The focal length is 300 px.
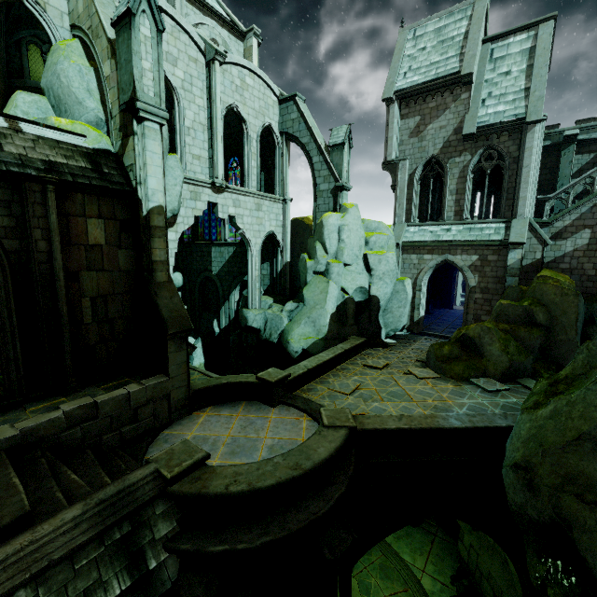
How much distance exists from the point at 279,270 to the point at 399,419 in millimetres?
14540

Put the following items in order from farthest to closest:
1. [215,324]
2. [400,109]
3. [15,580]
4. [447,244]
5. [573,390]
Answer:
1. [215,324]
2. [400,109]
3. [447,244]
4. [573,390]
5. [15,580]

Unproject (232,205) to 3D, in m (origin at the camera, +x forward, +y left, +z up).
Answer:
(17.30, 3.81, 5.38)

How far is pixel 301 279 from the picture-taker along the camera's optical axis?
18406 millimetres

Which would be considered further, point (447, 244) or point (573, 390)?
point (447, 244)

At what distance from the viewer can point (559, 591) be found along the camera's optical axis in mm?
5746

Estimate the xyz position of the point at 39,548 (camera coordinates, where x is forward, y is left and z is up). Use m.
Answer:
(4.57, 3.96, -3.83)

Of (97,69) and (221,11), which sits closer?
(97,69)

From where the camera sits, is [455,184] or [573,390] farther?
[455,184]

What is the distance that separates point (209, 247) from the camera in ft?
85.9

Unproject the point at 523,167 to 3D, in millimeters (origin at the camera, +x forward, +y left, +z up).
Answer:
(16609, -12535, 7293)

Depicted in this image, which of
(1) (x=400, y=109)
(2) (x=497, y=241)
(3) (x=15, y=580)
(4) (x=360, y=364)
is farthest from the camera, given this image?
(1) (x=400, y=109)

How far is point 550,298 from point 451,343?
5.19 meters

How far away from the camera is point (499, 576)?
1032 cm

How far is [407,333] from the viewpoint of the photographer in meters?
20.9

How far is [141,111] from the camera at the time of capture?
28.2ft

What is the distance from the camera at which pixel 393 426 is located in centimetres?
832

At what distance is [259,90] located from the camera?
724 inches

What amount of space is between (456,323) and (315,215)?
556 inches

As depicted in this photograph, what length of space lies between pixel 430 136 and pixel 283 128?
969 cm

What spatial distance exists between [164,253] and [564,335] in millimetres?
17167

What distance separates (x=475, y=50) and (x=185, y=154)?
1781 centimetres

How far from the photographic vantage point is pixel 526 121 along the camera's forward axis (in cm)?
1609
